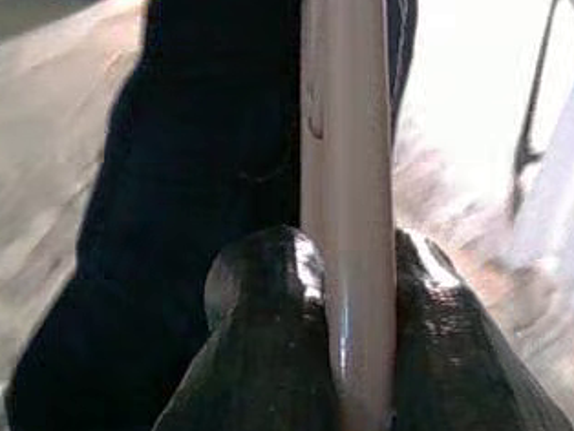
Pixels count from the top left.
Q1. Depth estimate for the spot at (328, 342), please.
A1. About 6.8 cm.

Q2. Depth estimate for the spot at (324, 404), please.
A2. About 6.1 cm.

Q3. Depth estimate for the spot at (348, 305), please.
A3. About 6.8 cm.

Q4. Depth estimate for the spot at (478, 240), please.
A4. About 112.4 cm.

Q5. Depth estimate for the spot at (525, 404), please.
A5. About 6.1 cm.

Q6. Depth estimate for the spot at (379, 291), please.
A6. About 6.8 cm.

